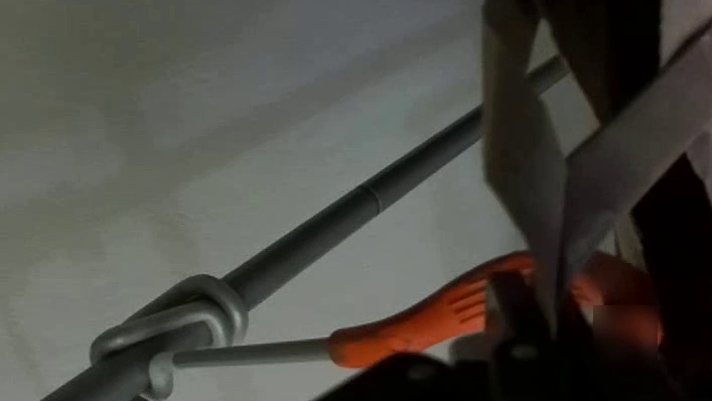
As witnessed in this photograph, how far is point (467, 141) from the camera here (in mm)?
693

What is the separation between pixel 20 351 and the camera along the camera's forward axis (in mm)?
522

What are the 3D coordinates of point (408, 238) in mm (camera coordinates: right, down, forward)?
(61, 44, 853)

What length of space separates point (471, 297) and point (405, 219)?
0.615m

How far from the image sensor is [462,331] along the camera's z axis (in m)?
0.242

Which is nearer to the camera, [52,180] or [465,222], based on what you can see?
[52,180]

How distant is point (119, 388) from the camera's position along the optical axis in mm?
397

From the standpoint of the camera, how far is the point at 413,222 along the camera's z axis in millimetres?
862

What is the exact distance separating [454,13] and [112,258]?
22.97 inches

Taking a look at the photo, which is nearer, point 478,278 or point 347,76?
point 478,278

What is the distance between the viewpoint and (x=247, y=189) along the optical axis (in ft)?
2.239

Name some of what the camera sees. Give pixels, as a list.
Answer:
- orange hanger (415, 321)
- flat handle strap (626, 143)

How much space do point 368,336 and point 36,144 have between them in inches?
15.25

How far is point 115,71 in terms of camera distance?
1.969 ft

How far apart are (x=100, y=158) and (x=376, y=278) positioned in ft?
1.084

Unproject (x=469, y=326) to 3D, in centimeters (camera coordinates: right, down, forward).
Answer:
(3.8, 4.2, 24.1)

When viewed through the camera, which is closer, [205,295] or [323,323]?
[205,295]

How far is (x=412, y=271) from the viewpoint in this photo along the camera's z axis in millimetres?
852
